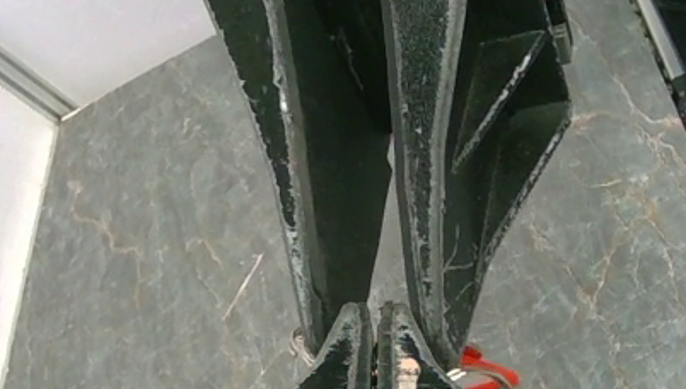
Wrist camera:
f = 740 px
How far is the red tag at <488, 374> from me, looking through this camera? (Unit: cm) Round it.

49 cm

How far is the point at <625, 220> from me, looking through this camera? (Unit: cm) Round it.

50 cm

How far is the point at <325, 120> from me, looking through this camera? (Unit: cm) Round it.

16 cm

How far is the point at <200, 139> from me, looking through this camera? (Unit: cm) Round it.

82 cm

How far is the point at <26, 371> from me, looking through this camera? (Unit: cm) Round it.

77 cm

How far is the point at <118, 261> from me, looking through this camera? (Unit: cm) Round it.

78 cm

